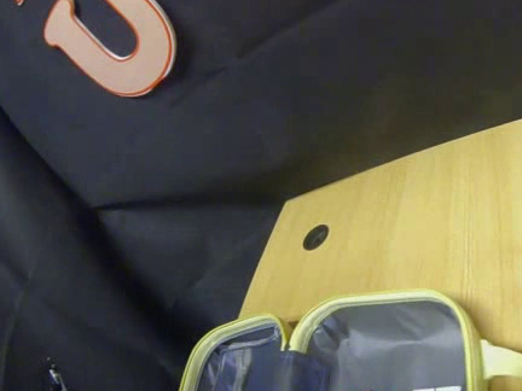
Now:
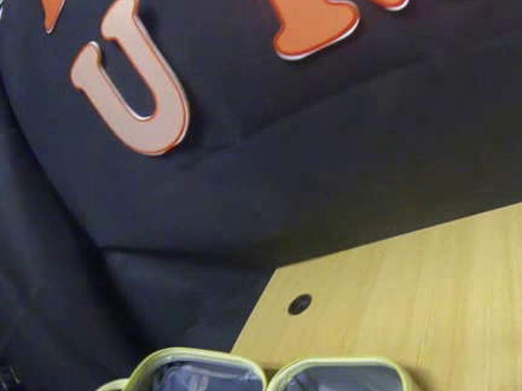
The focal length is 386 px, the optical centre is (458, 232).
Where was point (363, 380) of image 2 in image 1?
[402, 320]
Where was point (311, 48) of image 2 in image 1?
out of view
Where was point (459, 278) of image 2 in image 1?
[499, 194]
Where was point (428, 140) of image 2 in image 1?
[456, 41]
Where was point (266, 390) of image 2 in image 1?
[289, 344]
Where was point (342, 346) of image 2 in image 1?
[371, 280]
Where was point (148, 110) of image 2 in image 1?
[129, 49]
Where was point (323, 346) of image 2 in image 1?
[348, 282]
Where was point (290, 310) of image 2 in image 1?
[306, 245]
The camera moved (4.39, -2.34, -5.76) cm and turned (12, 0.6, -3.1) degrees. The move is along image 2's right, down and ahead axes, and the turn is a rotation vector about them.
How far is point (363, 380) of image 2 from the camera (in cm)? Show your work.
In image 1: (402, 320)
Lens distortion: too large to triangulate
Estimated depth: about 39.3 cm
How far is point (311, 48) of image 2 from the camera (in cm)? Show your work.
In image 1: out of view, so can't triangulate
Estimated depth: about 38.3 cm
